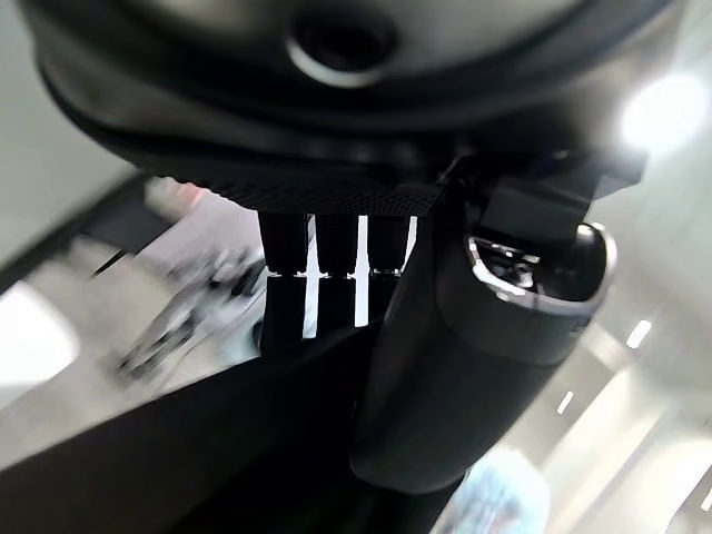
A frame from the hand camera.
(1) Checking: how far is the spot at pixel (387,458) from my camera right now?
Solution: 3.1 in
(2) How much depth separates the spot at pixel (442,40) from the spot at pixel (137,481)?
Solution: 1.0 in
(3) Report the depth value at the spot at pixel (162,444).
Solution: 2.9 in
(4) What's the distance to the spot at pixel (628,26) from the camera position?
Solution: 1.7 in
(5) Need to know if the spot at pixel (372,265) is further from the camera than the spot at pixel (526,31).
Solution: yes
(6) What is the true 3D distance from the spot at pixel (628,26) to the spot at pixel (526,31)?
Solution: 0.5 in
